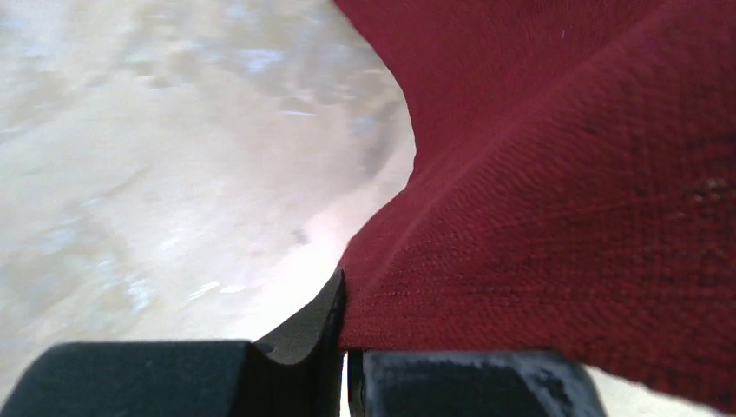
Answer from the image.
- distance from camera to the point at (x=226, y=208)?
a. 108 mm
b. 223 mm
- b.
- i need the depth for the point at (x=397, y=135)
a. 221 mm
b. 128 mm
- a.
- Tell me how far into the scene the point at (x=249, y=295) sits, measured from the camera.
a. 227 mm
b. 383 mm
- a.
